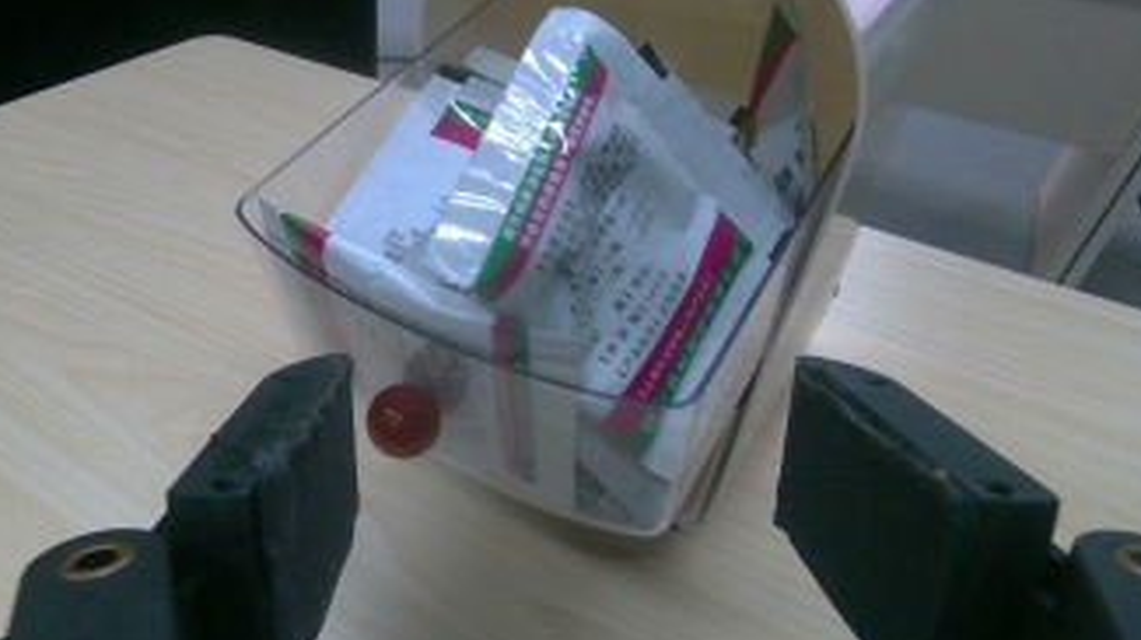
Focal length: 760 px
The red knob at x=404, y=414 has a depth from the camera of 7 in.
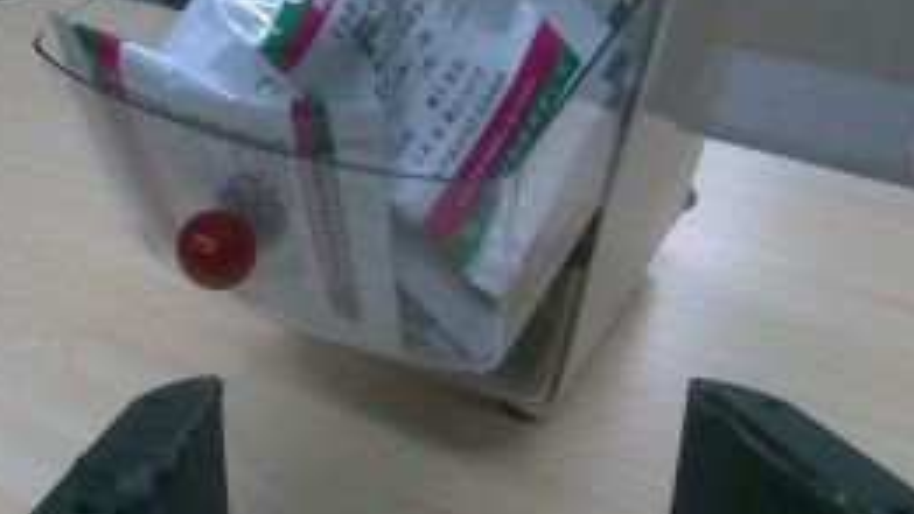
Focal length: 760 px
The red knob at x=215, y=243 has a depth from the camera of 6 in.
